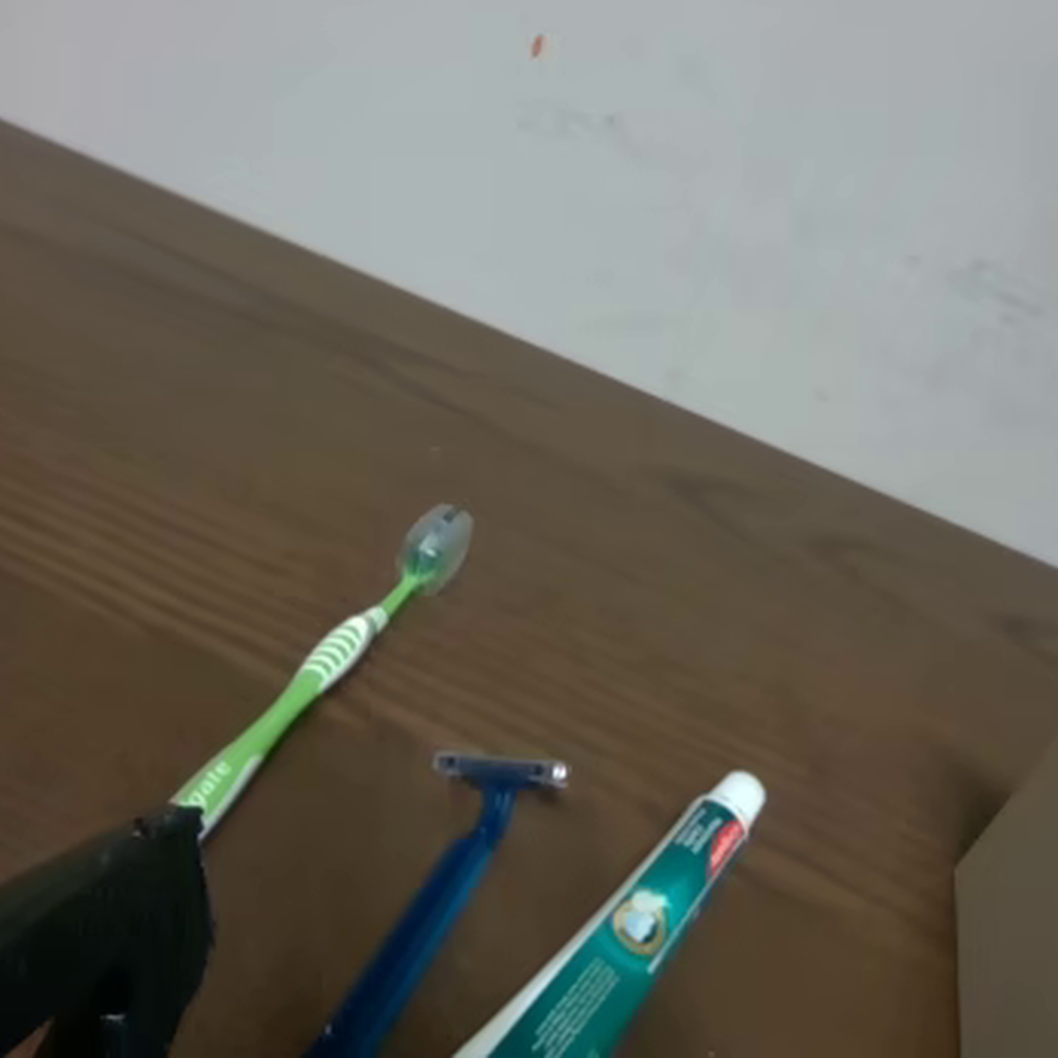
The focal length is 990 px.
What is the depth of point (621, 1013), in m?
0.256
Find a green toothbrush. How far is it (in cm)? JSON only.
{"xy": [442, 530], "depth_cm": 39.4}
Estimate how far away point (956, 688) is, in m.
0.472
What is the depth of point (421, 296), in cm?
62.7
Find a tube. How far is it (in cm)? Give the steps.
Pixel: (591, 983)
Opposite edges: (599, 911), (661, 969)
Span in the image = √((661 − 599)² + (969 − 911)²) = 85 px
Real span ≈ 2.3 cm
Depth = focal length × real span / span in the image = 990 × 2.3 / 85 = 26.8 cm
